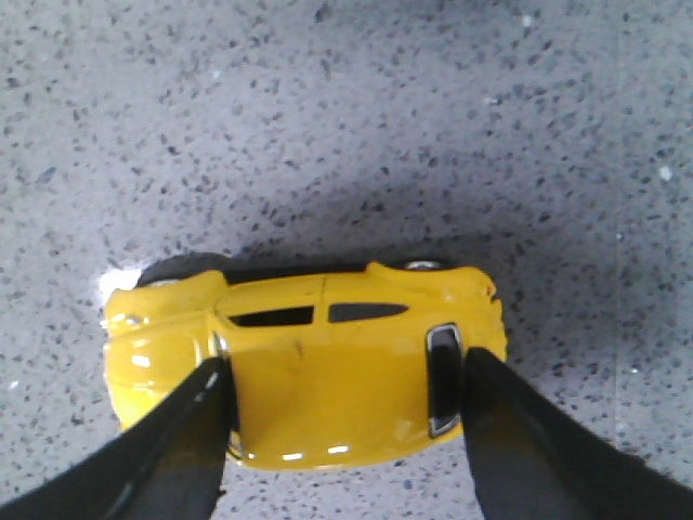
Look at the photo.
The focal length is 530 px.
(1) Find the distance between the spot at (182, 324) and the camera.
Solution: Looking through the camera, the spot at (182, 324) is about 12.3 cm away.
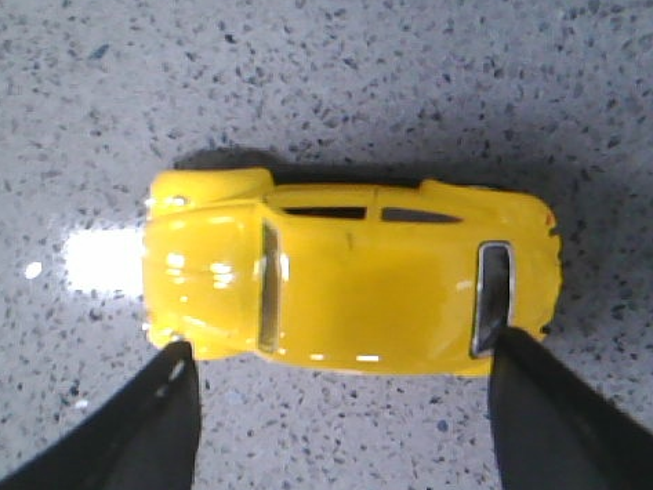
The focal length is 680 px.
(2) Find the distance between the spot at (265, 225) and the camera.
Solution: Looking through the camera, the spot at (265, 225) is about 15.6 cm away.
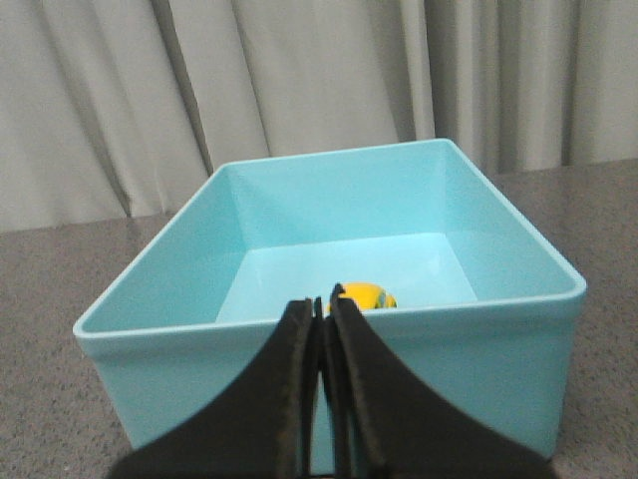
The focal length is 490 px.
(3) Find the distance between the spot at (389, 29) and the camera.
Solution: Looking through the camera, the spot at (389, 29) is about 65.2 cm away.
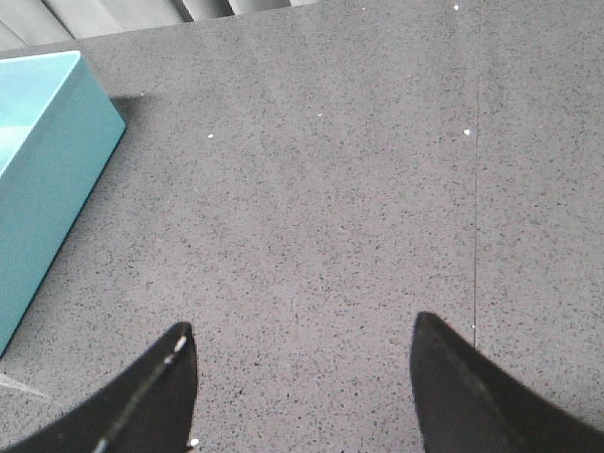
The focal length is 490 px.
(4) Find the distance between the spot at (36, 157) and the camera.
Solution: Looking through the camera, the spot at (36, 157) is about 46.9 cm away.
